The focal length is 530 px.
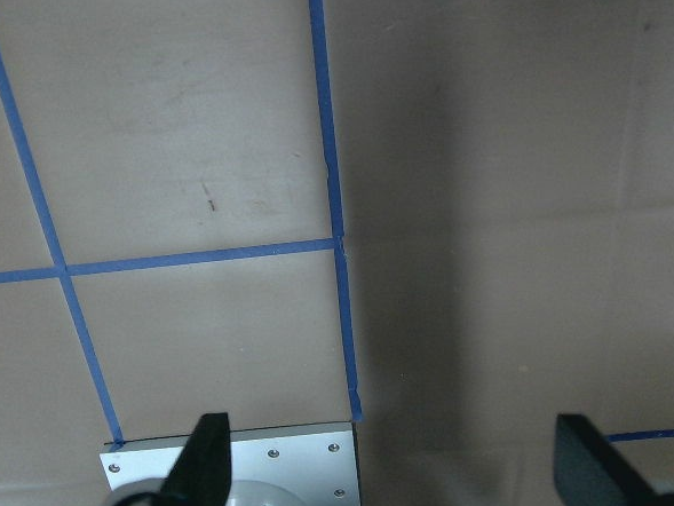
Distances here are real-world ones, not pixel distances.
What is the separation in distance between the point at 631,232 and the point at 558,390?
168 mm

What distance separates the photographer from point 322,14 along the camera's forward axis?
1.268ft

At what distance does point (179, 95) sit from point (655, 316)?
0.462m

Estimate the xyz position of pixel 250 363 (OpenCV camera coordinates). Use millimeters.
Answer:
(-81, 103, 495)

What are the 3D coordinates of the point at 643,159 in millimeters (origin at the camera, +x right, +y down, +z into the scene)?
(253, -77, 434)

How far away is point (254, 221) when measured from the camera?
444mm

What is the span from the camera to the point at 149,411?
513 millimetres

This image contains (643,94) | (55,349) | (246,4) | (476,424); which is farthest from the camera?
(476,424)

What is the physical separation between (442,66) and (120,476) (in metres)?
0.490

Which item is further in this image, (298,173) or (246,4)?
(298,173)

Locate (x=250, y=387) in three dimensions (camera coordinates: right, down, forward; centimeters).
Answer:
(-8.3, 12.8, 50.6)

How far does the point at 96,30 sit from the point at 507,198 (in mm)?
344

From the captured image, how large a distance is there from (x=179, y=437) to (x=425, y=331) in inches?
10.44

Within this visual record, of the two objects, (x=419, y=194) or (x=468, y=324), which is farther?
(x=468, y=324)

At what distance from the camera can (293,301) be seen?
47.3 cm

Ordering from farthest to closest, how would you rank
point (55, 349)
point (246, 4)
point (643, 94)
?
point (55, 349)
point (643, 94)
point (246, 4)

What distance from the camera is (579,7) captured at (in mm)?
390

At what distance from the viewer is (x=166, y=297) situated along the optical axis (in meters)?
0.468

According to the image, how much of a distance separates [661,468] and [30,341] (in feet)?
2.127

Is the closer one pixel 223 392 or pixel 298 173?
pixel 298 173

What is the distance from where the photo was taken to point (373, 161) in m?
0.428

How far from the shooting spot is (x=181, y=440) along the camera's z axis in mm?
524

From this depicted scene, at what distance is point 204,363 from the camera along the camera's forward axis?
49.4cm
